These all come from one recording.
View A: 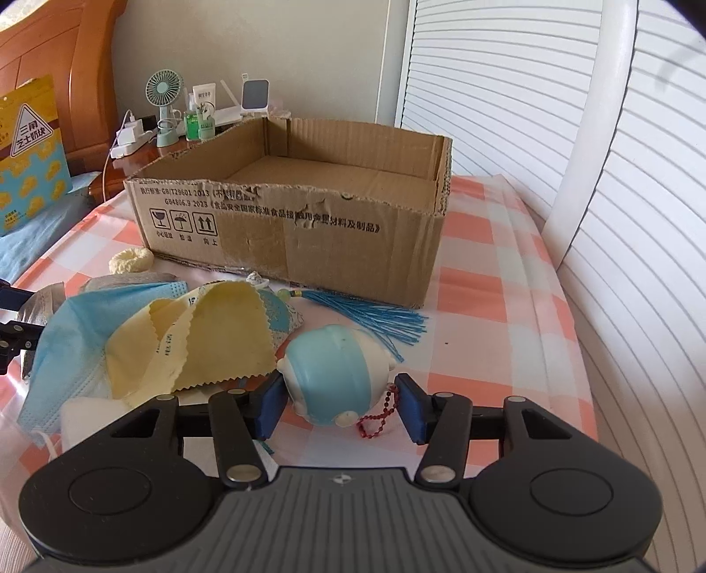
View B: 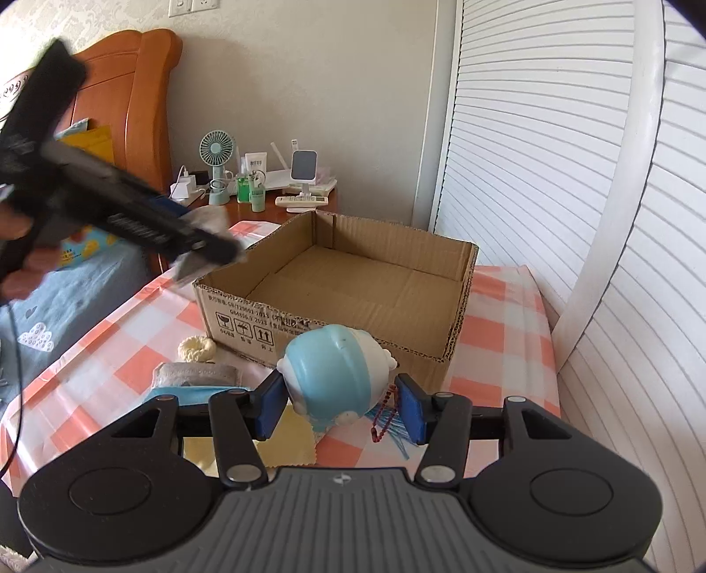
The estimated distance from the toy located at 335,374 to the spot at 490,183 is 696 millimetres.
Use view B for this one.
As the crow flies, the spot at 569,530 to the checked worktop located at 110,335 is 455 millimetres.
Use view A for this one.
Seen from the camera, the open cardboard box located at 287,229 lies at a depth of 208 millimetres.
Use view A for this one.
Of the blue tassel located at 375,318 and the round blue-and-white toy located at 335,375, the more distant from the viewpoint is the blue tassel.
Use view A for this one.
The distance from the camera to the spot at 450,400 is 91 millimetres.
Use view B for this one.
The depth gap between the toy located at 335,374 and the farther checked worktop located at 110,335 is 225 millimetres.
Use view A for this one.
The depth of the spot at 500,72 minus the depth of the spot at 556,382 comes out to 223 millimetres.
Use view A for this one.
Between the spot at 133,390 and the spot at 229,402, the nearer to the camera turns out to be the spot at 229,402.
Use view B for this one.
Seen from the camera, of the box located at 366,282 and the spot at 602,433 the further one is the box located at 366,282.
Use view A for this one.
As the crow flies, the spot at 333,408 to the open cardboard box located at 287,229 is 128 millimetres.
